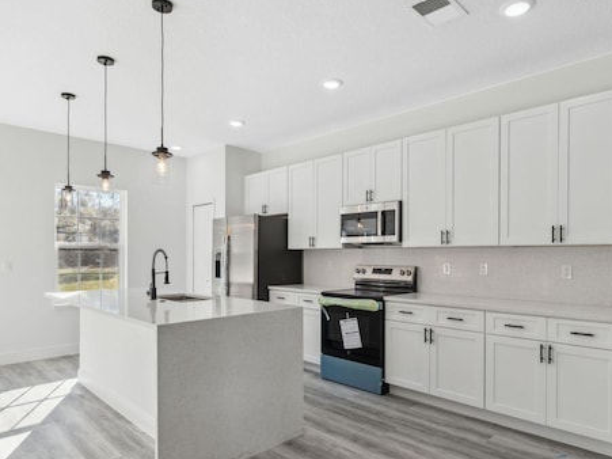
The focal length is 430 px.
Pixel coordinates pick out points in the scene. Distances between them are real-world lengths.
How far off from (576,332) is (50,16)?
3.90 metres

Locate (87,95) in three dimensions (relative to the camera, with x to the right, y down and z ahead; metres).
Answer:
(-2.03, -1.24, 4.11)

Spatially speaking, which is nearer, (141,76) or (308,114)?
(141,76)

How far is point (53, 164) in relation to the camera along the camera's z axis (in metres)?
5.37

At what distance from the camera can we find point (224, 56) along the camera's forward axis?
10.9 ft

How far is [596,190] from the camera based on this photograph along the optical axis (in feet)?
9.68

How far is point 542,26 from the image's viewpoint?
112 inches

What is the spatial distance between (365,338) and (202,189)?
3492 mm

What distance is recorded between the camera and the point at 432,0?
2.60 m

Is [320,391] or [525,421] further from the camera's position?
[320,391]

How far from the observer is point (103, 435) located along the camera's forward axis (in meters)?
3.03

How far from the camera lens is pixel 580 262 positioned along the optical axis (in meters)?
3.26

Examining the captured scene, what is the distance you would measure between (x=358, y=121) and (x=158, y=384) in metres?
3.54

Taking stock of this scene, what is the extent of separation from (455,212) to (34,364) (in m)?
4.88

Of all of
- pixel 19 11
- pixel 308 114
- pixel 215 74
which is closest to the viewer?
pixel 19 11

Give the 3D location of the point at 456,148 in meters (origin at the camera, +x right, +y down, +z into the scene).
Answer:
(1.31, -0.69, 3.74)

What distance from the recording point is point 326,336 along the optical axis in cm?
427

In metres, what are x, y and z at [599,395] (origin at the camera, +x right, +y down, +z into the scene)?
(1.86, 1.05, 2.63)

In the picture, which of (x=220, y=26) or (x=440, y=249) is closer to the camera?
(x=220, y=26)

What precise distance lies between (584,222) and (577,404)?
4.07 feet

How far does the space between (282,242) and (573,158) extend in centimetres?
324

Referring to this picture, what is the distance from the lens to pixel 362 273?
472cm

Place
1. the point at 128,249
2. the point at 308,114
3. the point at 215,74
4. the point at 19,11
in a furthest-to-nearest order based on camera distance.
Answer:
the point at 128,249
the point at 308,114
the point at 215,74
the point at 19,11
